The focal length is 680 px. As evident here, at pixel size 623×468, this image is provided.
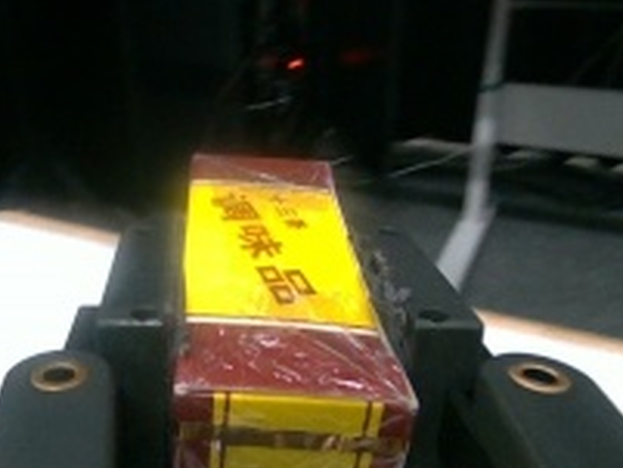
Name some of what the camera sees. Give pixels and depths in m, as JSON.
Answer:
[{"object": "box", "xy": [286, 382], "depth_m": 0.073}]

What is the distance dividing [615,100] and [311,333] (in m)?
1.79

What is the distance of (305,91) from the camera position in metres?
2.21

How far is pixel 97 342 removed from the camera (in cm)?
7.4

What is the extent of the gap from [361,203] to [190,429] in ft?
6.61

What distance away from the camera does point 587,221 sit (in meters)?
1.99

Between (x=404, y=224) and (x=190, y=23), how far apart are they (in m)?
0.81

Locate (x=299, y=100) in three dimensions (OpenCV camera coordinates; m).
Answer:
(-0.047, -0.421, 2.161)

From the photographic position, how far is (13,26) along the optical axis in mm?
1392

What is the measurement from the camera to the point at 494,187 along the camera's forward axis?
2143 mm

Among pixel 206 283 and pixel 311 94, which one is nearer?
pixel 206 283

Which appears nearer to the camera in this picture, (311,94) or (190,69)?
(190,69)

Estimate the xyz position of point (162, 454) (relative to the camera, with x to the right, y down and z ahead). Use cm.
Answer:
(-1.8, 2.6, 7.8)

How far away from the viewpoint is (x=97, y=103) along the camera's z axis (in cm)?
153.3

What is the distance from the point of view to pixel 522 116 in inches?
69.96

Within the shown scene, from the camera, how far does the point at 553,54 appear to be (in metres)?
1.88

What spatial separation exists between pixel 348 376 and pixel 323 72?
2.29 metres

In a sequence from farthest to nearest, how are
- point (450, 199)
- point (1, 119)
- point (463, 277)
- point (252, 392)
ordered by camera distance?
point (450, 199) > point (463, 277) > point (1, 119) > point (252, 392)
